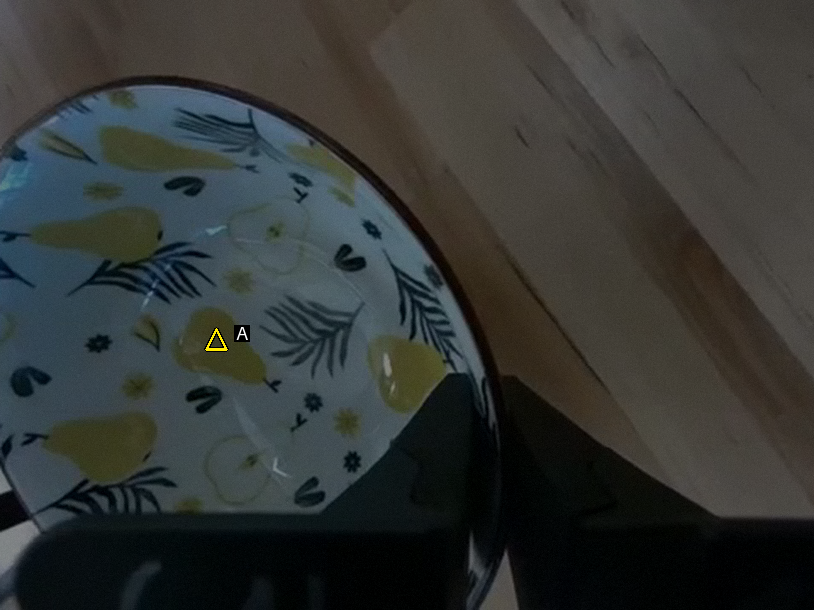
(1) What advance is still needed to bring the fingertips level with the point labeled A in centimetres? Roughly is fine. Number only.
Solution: 4
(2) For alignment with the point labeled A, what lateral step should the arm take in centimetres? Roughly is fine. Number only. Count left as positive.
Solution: +7
